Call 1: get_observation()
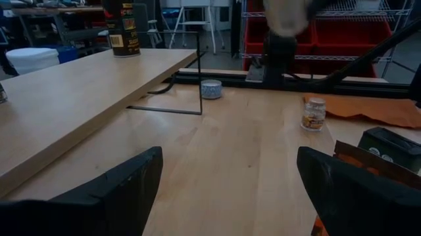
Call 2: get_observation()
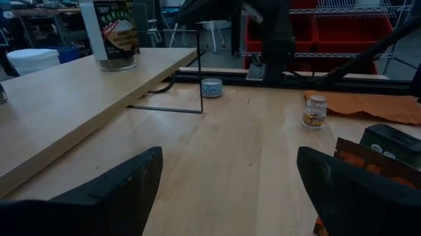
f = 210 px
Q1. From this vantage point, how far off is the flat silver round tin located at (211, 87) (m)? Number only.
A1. 0.573

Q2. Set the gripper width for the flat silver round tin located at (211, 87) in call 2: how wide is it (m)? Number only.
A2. 0.054

